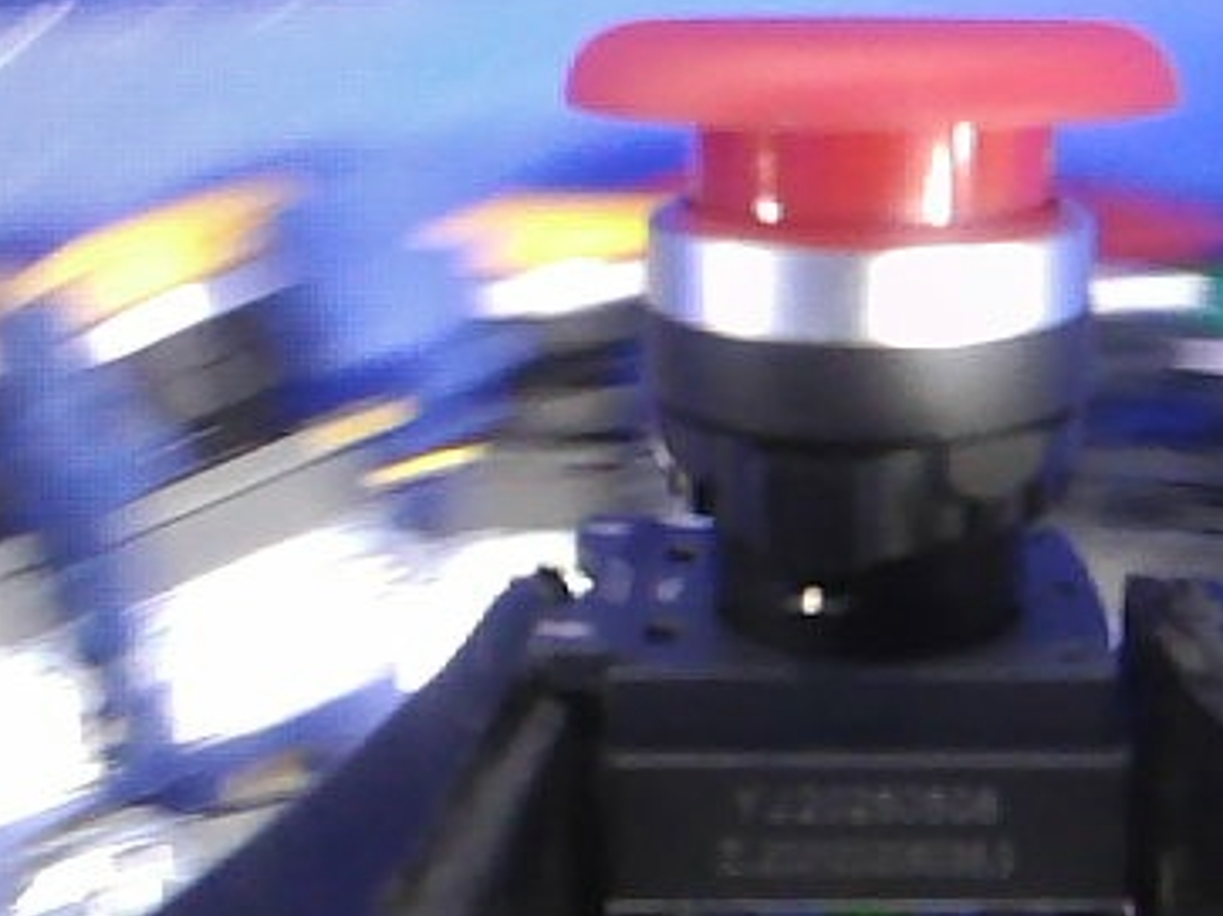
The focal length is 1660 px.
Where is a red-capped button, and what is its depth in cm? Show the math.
Location: (846, 130)
Edge pixels: (873, 21), (873, 241)
Span in the image = 241 - 21 = 220 px
Real span: about 1.3 cm
Depth = focal length * real span / span in the image = 1660 * 1.3 / 220 = 9.8 cm
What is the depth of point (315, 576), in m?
0.25
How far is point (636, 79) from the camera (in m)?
0.10
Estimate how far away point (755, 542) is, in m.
0.10
